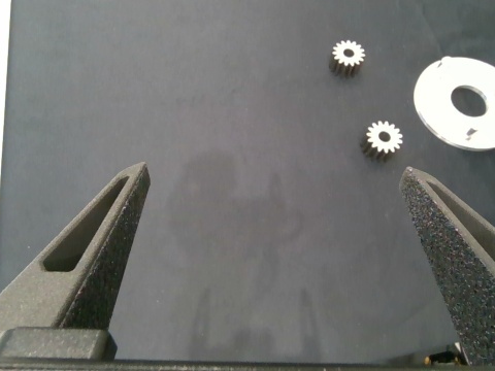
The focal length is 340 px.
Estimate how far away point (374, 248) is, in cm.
37.4
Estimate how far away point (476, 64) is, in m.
0.455
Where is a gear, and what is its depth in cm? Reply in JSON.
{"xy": [347, 58], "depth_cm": 43.3}
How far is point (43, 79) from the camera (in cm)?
44.8
